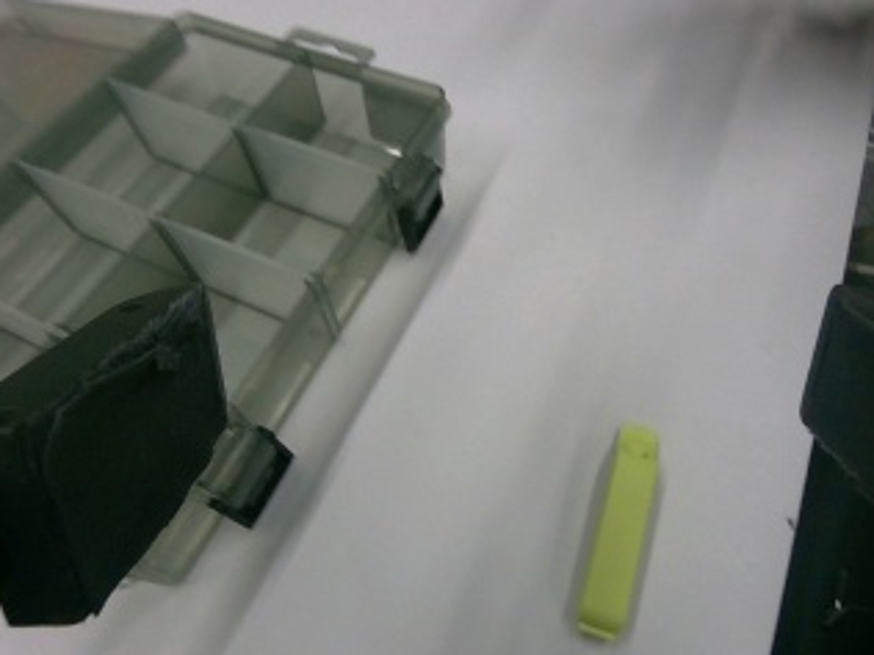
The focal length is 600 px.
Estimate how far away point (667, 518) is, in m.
0.194
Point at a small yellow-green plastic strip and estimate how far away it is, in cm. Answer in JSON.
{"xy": [612, 567], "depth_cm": 17.8}
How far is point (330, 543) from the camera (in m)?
0.191
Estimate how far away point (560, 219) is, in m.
0.256
